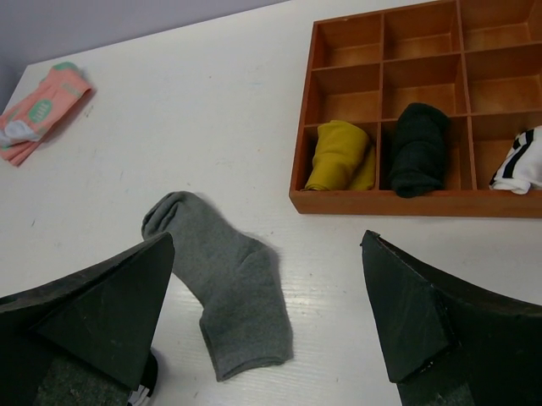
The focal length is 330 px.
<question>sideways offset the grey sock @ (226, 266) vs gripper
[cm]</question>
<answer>5.3 cm to the left</answer>
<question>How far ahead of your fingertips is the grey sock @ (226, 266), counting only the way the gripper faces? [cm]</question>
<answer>10.1 cm</answer>
